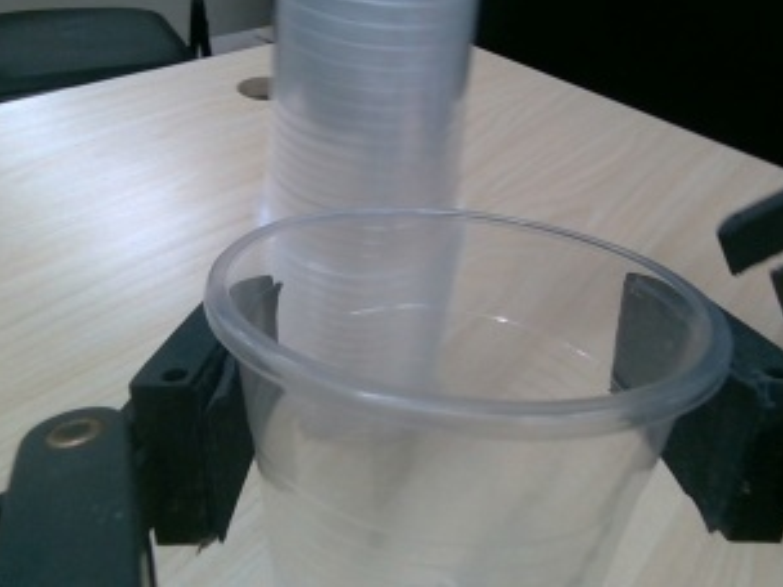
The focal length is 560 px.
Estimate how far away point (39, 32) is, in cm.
108.4
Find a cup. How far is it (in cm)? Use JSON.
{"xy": [459, 438], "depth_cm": 5.9}
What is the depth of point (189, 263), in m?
0.297
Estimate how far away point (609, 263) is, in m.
0.104
